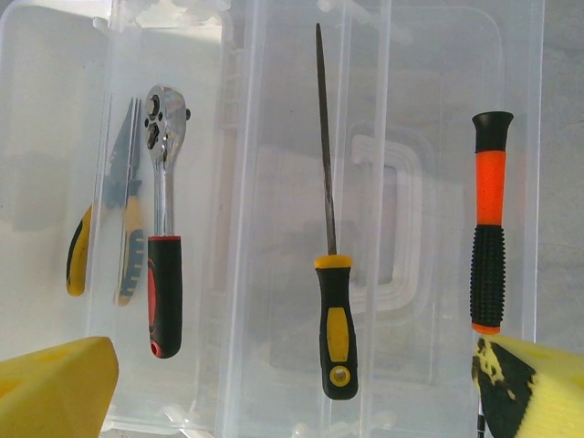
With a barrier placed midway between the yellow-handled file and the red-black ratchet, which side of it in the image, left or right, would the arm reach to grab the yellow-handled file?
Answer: right
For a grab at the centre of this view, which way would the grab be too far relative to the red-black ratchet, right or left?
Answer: right
